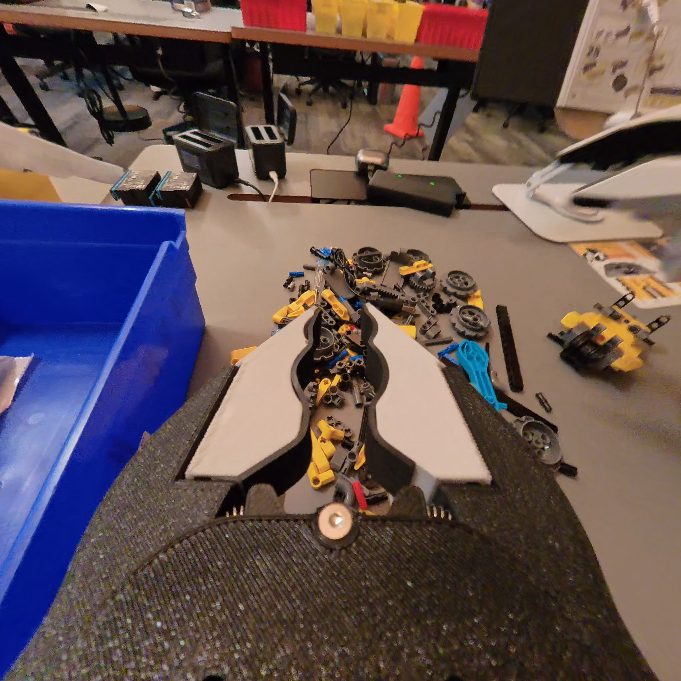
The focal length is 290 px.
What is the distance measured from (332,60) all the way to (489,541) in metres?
1.75

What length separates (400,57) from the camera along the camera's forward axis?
1508 millimetres

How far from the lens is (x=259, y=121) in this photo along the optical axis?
266.9cm

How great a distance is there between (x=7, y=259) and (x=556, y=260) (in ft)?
1.80

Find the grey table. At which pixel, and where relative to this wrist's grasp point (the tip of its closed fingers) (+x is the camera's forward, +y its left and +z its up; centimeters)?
[240,257], offset (17.2, 11.4, 8.0)

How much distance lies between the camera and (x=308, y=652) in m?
0.04

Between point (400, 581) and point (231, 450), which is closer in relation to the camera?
point (400, 581)

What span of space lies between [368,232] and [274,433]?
35.1cm

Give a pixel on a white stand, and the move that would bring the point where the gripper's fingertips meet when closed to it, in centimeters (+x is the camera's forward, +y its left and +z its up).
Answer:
[574, 225], offset (27.9, -35.3, 15.9)

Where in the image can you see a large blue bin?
[111,332]

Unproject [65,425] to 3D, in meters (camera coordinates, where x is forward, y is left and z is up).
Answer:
(0.196, 0.189, -0.058)

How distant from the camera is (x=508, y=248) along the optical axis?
1.260ft

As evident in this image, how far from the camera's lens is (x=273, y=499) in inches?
2.30

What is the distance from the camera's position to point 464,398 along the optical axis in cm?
8.4

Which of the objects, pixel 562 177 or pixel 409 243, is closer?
pixel 409 243

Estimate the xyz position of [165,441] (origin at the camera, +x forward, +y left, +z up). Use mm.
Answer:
(71, 43, -25)

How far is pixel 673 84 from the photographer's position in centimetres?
28.4

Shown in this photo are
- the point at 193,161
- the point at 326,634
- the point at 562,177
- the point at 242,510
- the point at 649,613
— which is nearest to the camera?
the point at 326,634

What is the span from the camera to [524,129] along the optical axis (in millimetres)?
3214

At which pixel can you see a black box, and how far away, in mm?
(413, 191), 417 mm

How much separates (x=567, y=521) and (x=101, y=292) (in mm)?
298
